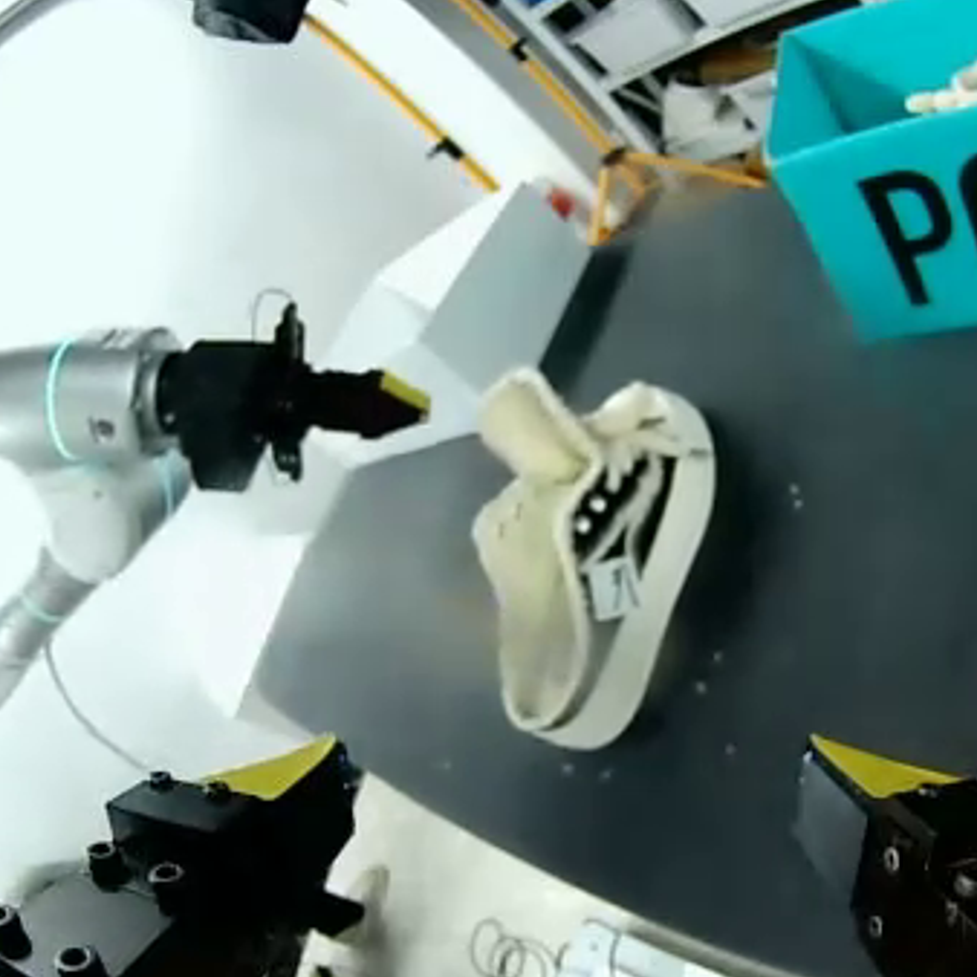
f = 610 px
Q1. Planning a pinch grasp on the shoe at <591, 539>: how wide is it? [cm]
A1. 13.2cm

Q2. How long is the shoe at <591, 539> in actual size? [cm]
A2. 21.1cm

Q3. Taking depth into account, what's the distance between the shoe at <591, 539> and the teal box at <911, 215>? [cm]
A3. 27.3cm

